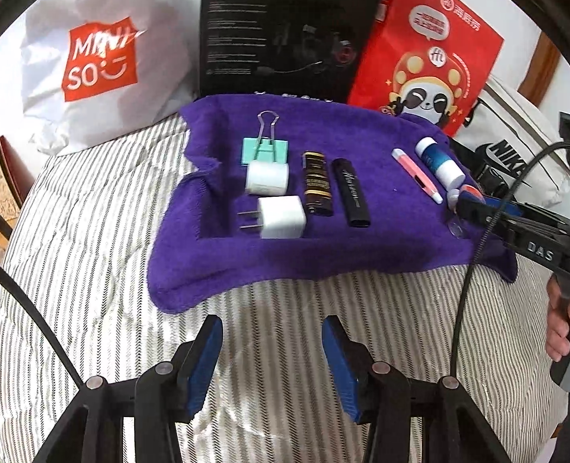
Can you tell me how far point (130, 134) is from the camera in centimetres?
24.5

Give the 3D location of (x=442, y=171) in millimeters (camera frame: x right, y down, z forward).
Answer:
(203, -83, 264)

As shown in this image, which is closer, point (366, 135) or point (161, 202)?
point (161, 202)

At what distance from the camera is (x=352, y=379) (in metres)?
0.067

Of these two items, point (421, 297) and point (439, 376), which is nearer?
point (439, 376)

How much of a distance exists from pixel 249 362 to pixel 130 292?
3.78 inches

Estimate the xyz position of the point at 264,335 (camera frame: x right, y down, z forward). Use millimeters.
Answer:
(-13, 66, 145)

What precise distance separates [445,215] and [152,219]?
30.2cm

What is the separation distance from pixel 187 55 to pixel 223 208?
0.709 feet

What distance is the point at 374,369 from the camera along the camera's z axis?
6.9cm

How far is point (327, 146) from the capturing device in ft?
0.870

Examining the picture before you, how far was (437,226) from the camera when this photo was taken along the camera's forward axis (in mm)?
228

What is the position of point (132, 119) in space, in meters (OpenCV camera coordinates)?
(-0.174, -0.137, 0.225)

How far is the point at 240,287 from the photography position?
16.0cm

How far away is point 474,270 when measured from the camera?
211 mm

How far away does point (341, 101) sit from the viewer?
31.7cm

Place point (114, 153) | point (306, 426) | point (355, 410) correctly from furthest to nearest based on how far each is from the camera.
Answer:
point (114, 153)
point (306, 426)
point (355, 410)

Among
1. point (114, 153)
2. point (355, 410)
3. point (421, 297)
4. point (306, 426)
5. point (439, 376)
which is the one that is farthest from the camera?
point (114, 153)

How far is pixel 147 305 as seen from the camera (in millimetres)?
141

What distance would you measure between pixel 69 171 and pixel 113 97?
10.3 cm

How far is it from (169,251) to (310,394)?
12.4 centimetres

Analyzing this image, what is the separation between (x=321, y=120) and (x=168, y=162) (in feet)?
0.603

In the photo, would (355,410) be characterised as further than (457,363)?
No
